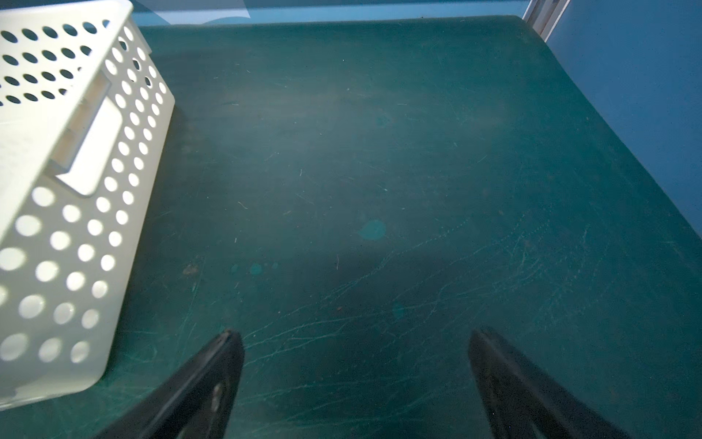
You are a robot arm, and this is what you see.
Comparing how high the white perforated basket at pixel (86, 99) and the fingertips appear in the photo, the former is higher.
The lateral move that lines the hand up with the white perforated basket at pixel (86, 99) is 15.8cm to the left.
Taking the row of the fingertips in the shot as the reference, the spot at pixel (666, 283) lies above it.
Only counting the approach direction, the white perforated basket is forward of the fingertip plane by 9.3cm.
